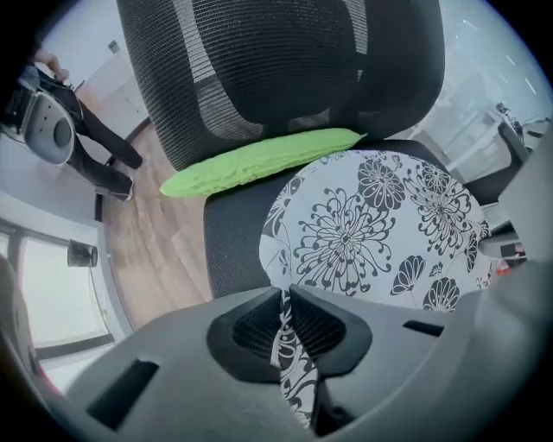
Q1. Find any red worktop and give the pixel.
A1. I can't see the red worktop here.

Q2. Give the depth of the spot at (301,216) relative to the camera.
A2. 13.4 centimetres

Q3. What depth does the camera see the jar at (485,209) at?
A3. I can't find the jar in this picture.

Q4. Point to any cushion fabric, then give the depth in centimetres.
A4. (288,332), 9.7 centimetres

